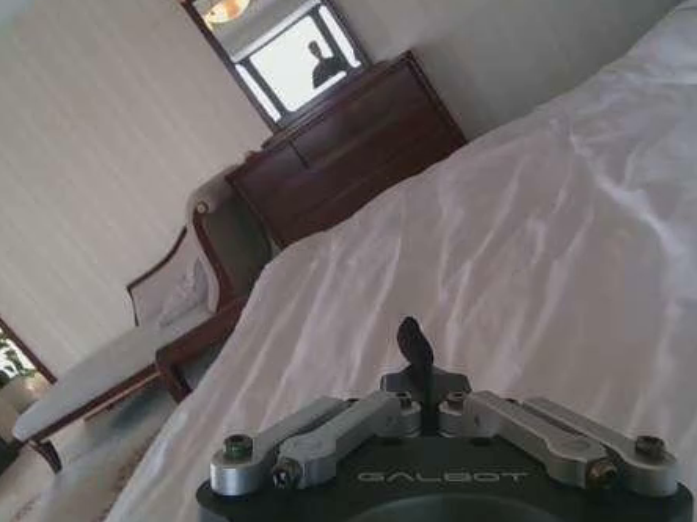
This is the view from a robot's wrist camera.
From where this photo was taken, how far away is the surface at (388, 41)? Reply in plain English.
Answer: Around 3.39 meters.
From where this photo was taken, how far away is the surface at (11, 235)? Reply in plain English.
Answer: Around 4.07 meters.
From where this photo was taken, how far away is the surface at (678, 387)? Reply in plain English.
Answer: Around 0.47 meters.
From where this photo was taken, how far away is the surface at (123, 355)? Reply in plain English.
Answer: Around 3.57 meters.
From where this photo was taken, how far away is the surface at (72, 112)? Reply in plain English.
Answer: Around 3.74 meters.
From where this photo was taken, how far away is the surface at (76, 284)? Reply in plain English.
Answer: Around 4.15 meters.
Estimate the camera's range to the surface at (368, 69). Reply in plain English.
Answer: Roughly 3.35 meters from the viewpoint.
